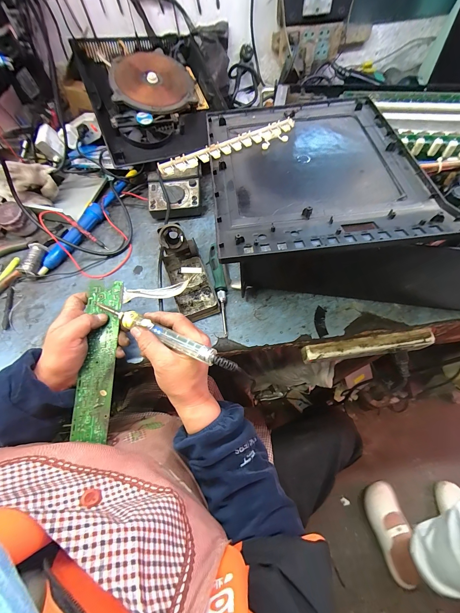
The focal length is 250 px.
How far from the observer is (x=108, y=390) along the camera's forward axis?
373 mm

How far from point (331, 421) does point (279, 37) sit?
0.986m

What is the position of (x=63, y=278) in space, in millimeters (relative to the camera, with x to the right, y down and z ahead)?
(-329, -56, 501)

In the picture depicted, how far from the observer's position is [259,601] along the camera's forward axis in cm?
21.7

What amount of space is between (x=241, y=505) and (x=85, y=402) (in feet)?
0.826

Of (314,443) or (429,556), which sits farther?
(429,556)

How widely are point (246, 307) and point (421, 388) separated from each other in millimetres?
1099

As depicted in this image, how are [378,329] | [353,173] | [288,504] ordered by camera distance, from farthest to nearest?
1. [378,329]
2. [353,173]
3. [288,504]

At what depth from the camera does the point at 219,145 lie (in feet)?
1.308

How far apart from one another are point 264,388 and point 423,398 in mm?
687

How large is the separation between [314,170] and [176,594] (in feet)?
1.613

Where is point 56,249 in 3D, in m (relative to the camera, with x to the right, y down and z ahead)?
(-0.354, -0.116, 0.515)

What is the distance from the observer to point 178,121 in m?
0.560

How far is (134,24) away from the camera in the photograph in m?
0.518

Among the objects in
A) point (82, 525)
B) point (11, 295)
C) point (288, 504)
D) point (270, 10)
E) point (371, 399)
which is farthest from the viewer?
point (371, 399)

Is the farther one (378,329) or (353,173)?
(378,329)

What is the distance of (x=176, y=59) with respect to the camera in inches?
22.74

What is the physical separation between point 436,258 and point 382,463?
996 mm

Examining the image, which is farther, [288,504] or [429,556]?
[429,556]

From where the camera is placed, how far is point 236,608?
0.549 ft

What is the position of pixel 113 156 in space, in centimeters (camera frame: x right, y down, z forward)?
(-23.9, -30.8, 51.8)

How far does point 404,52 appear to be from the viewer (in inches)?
29.41

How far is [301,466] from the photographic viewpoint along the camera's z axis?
53.8cm
